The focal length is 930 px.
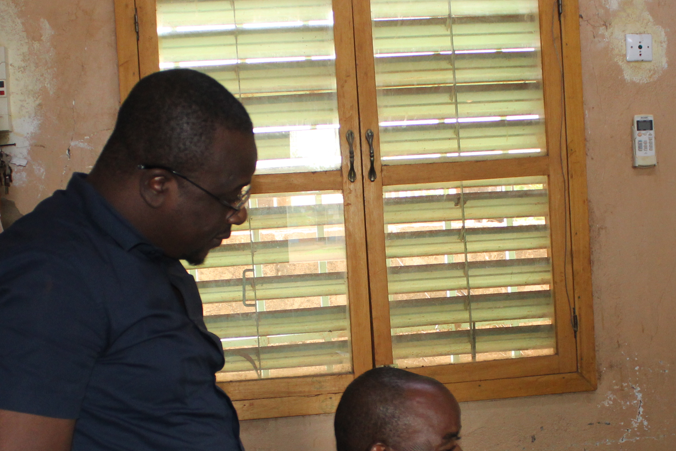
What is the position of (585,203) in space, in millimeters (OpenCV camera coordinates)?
(848, -71, 3204)

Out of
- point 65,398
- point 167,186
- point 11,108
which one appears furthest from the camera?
point 11,108

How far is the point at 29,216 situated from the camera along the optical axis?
4.73ft

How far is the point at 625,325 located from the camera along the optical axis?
10.6 ft

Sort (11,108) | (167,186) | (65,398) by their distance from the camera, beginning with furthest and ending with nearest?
(11,108) → (167,186) → (65,398)

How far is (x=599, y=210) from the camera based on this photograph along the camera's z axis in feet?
10.6

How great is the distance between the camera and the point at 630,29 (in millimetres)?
3282

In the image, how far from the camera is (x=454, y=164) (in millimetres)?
3156

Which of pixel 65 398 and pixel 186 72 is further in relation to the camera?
pixel 186 72

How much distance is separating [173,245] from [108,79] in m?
1.70

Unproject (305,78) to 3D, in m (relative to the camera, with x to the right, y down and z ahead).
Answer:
(-0.11, -0.48, 3.13)

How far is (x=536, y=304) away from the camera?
10.4 ft

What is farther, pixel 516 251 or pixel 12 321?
pixel 516 251

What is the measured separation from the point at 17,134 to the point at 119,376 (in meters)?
1.89

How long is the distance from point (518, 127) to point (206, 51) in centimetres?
107

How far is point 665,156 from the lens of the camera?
3281 millimetres

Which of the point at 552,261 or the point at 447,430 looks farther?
the point at 552,261

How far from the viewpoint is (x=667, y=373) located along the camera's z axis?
3.23 metres

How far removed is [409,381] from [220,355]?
43cm

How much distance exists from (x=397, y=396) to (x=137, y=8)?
5.93 feet

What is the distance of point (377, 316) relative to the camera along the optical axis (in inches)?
122

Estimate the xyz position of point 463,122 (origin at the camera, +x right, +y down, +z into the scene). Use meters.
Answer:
(0.42, -0.34, 3.19)

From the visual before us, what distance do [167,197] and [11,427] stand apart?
1.47 ft
